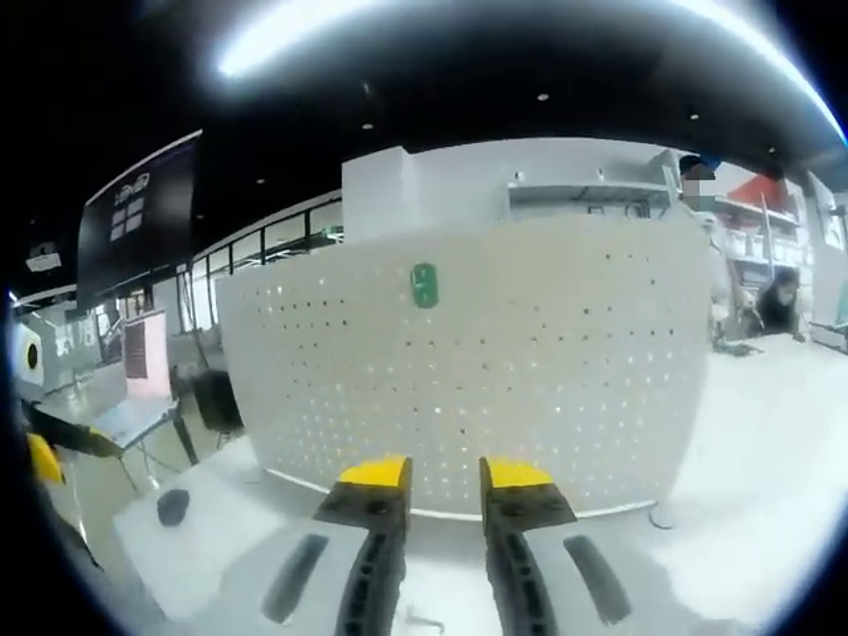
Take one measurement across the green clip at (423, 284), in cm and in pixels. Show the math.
Actual size ≈ 4.6 cm
Opposite edges: (421, 263), (426, 308)
Apparent size = √((426 - 421)² + (308 - 263)²) = 45 px
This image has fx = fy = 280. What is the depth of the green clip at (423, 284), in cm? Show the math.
Depth = focal length · actual size / apparent size = 280 · 4.6 / 45 = 28.6 cm
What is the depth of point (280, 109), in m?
1.579
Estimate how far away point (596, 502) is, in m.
0.276
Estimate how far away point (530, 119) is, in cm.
209.7
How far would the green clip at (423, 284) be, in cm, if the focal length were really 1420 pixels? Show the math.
Depth = focal length · actual size / apparent size = 1420 · 4.6 / 45 = 145.2 cm
